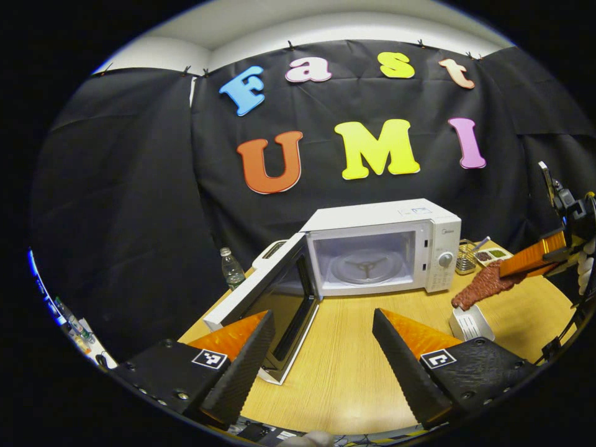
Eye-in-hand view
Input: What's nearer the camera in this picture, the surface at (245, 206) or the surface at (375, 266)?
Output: the surface at (375, 266)
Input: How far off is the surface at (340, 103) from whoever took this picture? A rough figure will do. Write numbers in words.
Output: twenty-eight inches
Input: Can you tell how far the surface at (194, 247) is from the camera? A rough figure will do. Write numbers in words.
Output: thirty-two inches
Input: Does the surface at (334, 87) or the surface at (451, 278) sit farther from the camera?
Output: the surface at (334, 87)
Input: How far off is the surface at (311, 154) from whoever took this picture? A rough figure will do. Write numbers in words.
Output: thirty-one inches
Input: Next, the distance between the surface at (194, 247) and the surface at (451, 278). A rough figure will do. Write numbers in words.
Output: thirty-eight inches
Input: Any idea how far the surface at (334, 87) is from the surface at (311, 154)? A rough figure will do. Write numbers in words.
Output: fifteen inches
